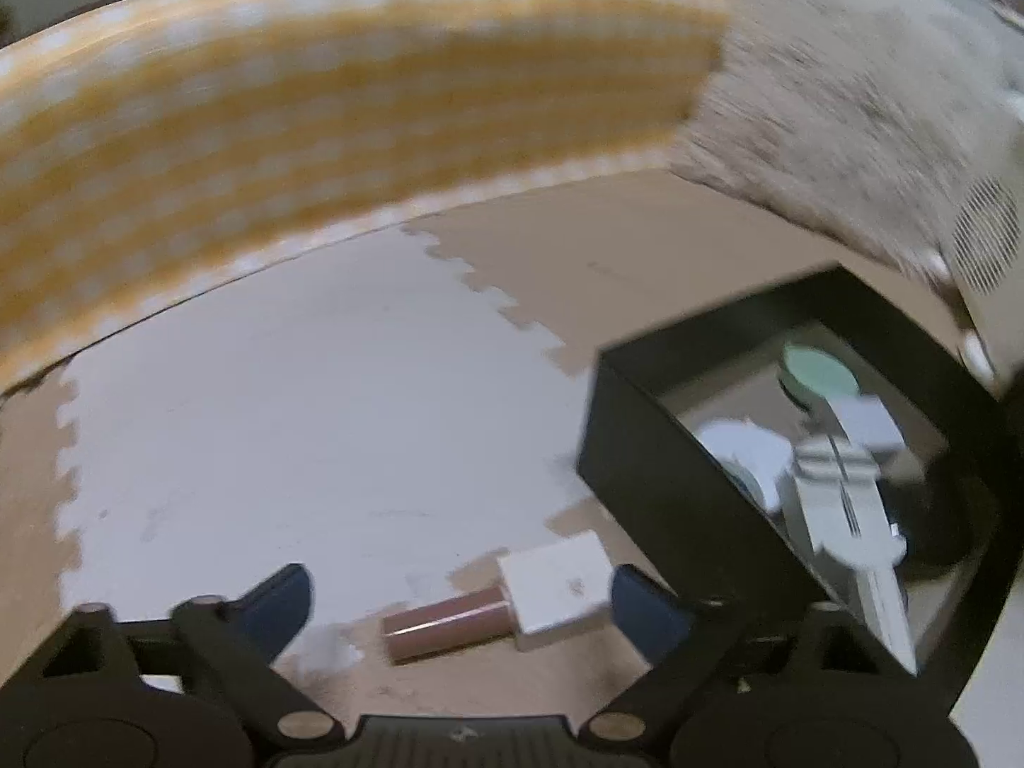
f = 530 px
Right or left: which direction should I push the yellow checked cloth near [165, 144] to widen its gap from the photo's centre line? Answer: Left
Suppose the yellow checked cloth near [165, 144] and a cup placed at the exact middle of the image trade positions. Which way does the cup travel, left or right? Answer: Left
